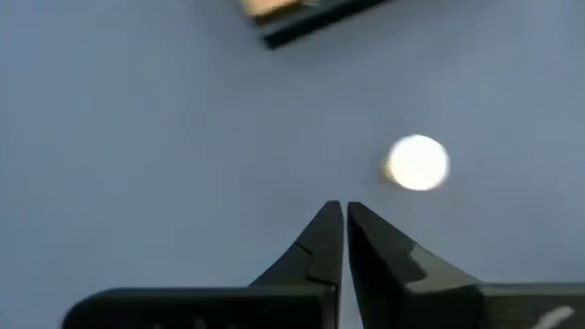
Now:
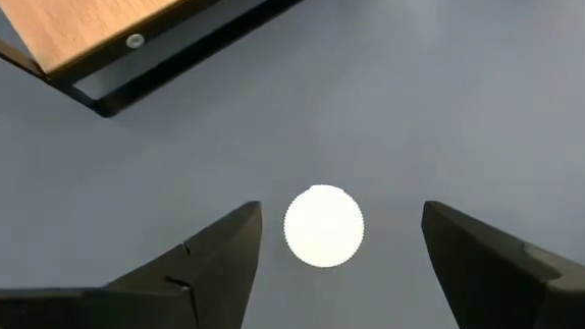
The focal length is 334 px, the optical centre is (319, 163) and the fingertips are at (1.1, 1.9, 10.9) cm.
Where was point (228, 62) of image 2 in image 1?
[371, 22]
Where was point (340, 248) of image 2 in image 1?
[425, 179]
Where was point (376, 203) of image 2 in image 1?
[460, 158]
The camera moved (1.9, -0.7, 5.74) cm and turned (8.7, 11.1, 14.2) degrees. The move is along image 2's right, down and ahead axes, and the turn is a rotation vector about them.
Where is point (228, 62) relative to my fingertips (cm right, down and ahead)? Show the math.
In image 1: (371, 22)
Lens distortion: small
With the camera's turn undone = (371, 22) rotated by (-8.7, -11.1, -14.2) degrees = (277, 78)
Disparity in x = 277 − 228 = 49 px
Pixels from centre = 277 − 319 = -42 px
Depth = (focal length × move right − pixels from centre × move ahead) / disparity = (334 × 1.9 − (-42) × 5.74) / 49 = (634.6 − (-241.08)) / 49 = 875.68 / 49 = 17.9 cm
Right of the camera = (x − centre x) × depth / focal length = (228 − 319) × 17.9 / 334 = -4.9 cm
Down from the camera = (y − centre y) × depth / focal length = (62 − 163) × 17.9 / 334 = -5.4 cm
Offset = (right, down, depth) − fingertips = (-4.9, -5.4, 17.9) − (1.1, 1.9, 10.9) = (-6.0, -7.3, 7.0) cm
Would the fingertips close on that exact spot? no
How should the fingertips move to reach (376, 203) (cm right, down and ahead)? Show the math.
In image 1: (460, 158)
Lens distortion: small
With the camera's turn undone = (460, 158) rotated by (-8.7, -11.1, -14.2) degrees = (390, 182)
Disparity in y = 182 − 203 = -21 px
Pixels from centre = 182 − 163 = 19 px
Depth = (focal length × move down − pixels from centre × move ahead) / disparity = (334 × (-0.7) − 19 × 5.74) / (-21) = (-233.8 − 109.06) / (-21) = -342.86 / (-21) = 16.3 cm
Right of the camera = (x − centre x) × depth / focal length = (376 − 319) × 16.3 / 334 = 2.8 cm
Down from the camera = (y − centre y) × depth / focal length = (203 − 163) × 16.3 / 334 = 2.0 cm
Offset = (right, down, depth) − fingertips = (2.8, 2.0, 16.3) − (1.1, 1.9, 10.9) = (1.7, 0.1, 5.4) cm
Would the fingertips close on that exact spot? no
